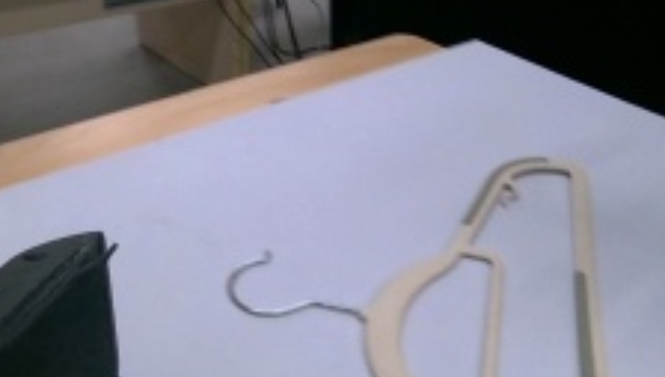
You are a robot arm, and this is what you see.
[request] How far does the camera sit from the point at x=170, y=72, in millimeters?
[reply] 2033 millimeters
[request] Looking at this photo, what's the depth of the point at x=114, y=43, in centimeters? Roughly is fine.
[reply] 220 centimeters
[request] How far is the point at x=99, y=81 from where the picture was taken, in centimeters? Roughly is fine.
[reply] 194 centimeters
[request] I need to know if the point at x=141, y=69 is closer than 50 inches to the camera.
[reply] No
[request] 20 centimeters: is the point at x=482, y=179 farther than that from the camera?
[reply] Yes
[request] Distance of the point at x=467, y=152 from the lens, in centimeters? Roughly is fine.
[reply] 51 centimeters
